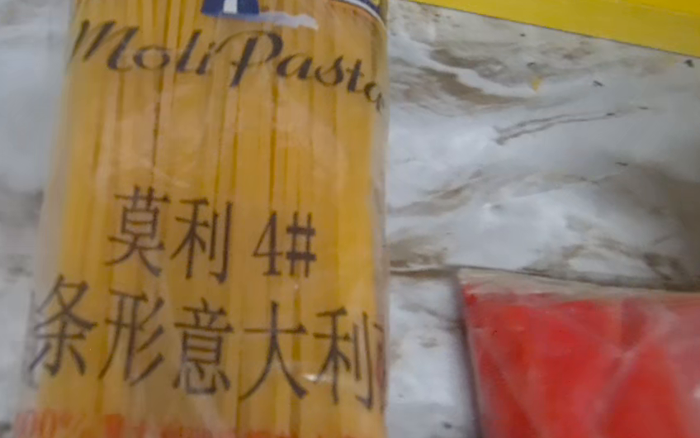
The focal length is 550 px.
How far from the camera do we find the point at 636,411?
117 mm

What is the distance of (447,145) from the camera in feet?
0.565

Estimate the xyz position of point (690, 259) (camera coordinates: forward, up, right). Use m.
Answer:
(0.175, -0.012, 0.085)

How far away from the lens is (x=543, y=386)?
12.1 centimetres

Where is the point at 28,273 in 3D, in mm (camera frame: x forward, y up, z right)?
(115, -11, -74)

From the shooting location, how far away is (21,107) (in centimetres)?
13.7

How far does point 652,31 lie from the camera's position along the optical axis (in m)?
0.215

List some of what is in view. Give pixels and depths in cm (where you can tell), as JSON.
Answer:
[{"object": "MoliPasta bag", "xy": [199, 293]}, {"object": "red-printed bag", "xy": [628, 397], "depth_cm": 11.9}]

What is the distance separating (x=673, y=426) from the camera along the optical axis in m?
0.116

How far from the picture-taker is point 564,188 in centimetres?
17.6

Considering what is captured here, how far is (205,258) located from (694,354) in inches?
3.86

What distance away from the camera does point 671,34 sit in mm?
216
